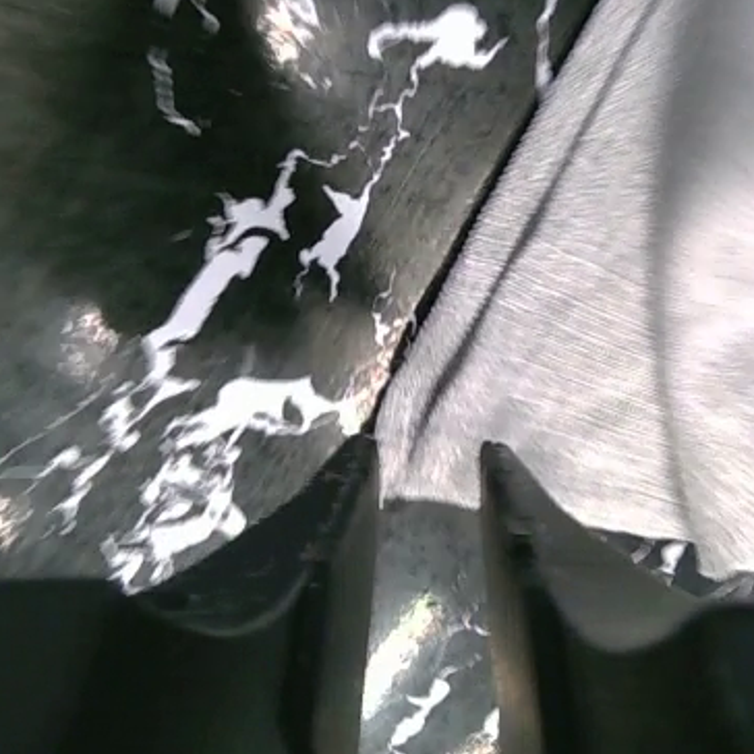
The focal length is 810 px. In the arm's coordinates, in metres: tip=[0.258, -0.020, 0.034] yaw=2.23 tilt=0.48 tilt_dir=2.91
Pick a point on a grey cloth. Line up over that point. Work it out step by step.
Grey cloth: at (746, 324)
Going straight down, the gripper lands at: (386, 378)
Gap right in the picture ≈ 0.095 m
Gap up in the picture ≈ -0.005 m (measured in the arm's xy plane; from this camera angle, the point appears above the landing spot)
Picture right, in the arm's axes = (cos(yaw), sin(yaw)) = (cos(2.23), sin(2.23)) = (-0.612, 0.790)
Picture up, in the arm's axes = (-sin(yaw), cos(yaw)) = (-0.790, -0.612)
Move = gap right · picture right + gap up · picture up = 0.095 · (-0.612, 0.790) + (-0.005) · (-0.790, -0.612) = (-0.054, 0.078) m
Target = tip + move = (0.258, -0.020) + (-0.054, 0.078) = (0.204, 0.058) m
Length of the move = √((-0.054)² + 0.078²) = 0.095 m
Lined up already (within 0.02 m)? 0.095 ≥ 0.02, so no
